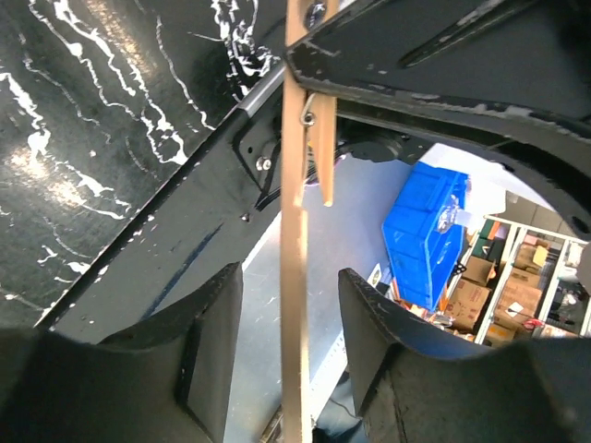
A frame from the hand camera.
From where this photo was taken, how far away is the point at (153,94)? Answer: Approximately 247 millimeters.
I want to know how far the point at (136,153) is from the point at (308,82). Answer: About 180 millimeters.
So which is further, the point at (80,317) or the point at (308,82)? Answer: That would be the point at (80,317).
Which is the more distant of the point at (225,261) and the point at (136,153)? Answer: The point at (225,261) is the more distant one.
